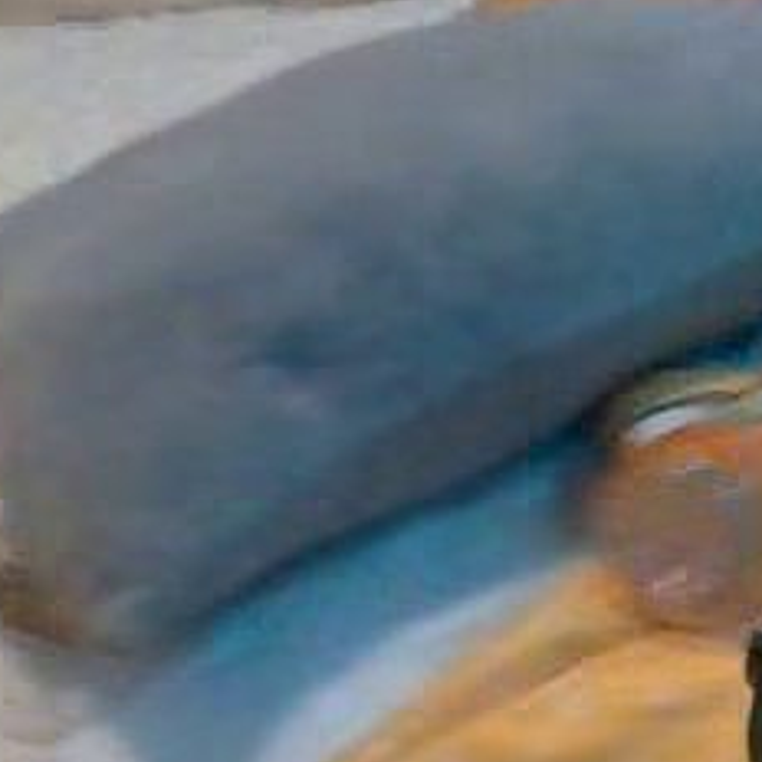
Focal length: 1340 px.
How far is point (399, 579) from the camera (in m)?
0.483
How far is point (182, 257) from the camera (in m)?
0.430
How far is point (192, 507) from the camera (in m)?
0.409
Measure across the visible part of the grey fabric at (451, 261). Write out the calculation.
True size ≈ 16.5 cm
Opposite edges: (341, 53), (543, 433)
Apparent size = √((543 - 341)² + (433 - 53)²) = 430 px
